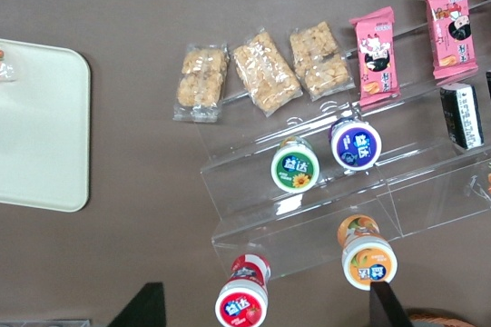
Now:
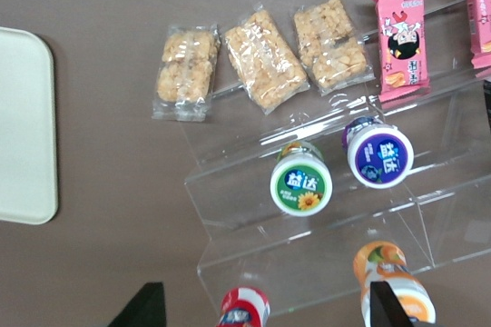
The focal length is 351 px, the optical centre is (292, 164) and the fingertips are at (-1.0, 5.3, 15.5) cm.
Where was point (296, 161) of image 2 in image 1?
[291, 149]
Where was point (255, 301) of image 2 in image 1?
[258, 263]
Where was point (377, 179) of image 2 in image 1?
[353, 163]
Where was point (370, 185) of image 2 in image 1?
[349, 168]
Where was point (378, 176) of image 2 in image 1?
[355, 161]
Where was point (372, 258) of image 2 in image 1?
[351, 226]
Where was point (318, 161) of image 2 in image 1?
[308, 150]
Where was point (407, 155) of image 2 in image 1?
[376, 144]
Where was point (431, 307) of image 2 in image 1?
[394, 259]
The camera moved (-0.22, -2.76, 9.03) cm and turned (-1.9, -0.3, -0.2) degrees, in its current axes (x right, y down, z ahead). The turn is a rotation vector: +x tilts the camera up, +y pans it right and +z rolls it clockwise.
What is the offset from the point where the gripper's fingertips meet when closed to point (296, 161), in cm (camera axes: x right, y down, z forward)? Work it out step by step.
Same point in image 1: (291, 149)
Lens distortion: small
Corrected for the turn = (291, 149) rotated by (1.9, 0.3, 0.2) degrees = (293, 137)
Disparity in y = 137 − 161 = -24 px
Pixels from centre = 137 − 164 = -27 px
Depth = (focal length × move down − pixels from centre × move ahead) ÷ disparity = (351 × (-2.76) − (-27) × 9.03) ÷ (-24) = (-968.76 − (-243.81)) ÷ (-24) = -724.95 ÷ (-24) = 30.2 cm
Right of the camera = (x − centre x) × depth ÷ focal length = (296 − 292) × 30.2 ÷ 351 = 0.3 cm
Down from the camera = (y − centre y) × depth ÷ focal length = (161 − 164) × 30.2 ÷ 351 = -0.3 cm
Offset = (right, down, depth) − fingertips = (0.3, -0.3, 30.2) − (-1.0, 5.3, 15.5) = (1.3, -5.6, 14.7) cm
Between the fingers? no
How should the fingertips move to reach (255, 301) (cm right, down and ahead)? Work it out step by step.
Same point in image 1: (258, 263)
Lens distortion: small
Corrected for the turn = (258, 263) rotated by (1.9, 0.3, 0.2) degrees = (260, 250)
Disparity in y = 250 − 301 = -51 px
Pixels from centre = 250 − 164 = 86 px
Depth = (focal length × move down − pixels from centre × move ahead) ÷ disparity = (351 × (-2.76) − 86 × 9.03) ÷ (-51) = (-968.76 − 776.58) ÷ (-51) = -1745.34 ÷ (-51) = 34.2 cm
Right of the camera = (x − centre x) × depth ÷ focal length = (255 − 292) × 34.2 ÷ 351 = -3.6 cm
Down from the camera = (y − centre y) × depth ÷ focal length = (301 − 164) × 34.2 ÷ 351 = 13.3 cm
Offset = (right, down, depth) − fingertips = (-3.6, 13.3, 34.2) − (-1.0, 5.3, 15.5) = (-2.6, 8.0, 18.7) cm
Between the fingers? no
